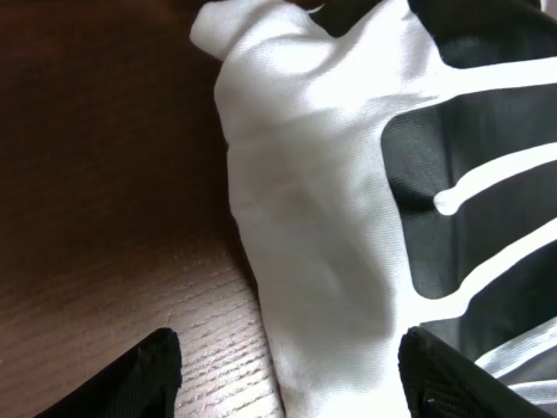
I'd like the distance from the camera to the surface at (x=163, y=259). I need it in millimetres.
138
Distance of the surface at (x=127, y=260) relative to the surface at (x=75, y=325)? I need it in millimetres.
27
Camera-to-surface at (x=75, y=325) range? I need it in millimetres.
131
How far from the camera would you say the surface at (x=121, y=198) is? I need it in millimetres.
133
Say the depth of the surface at (x=127, y=260). I need it in millimetres.
135
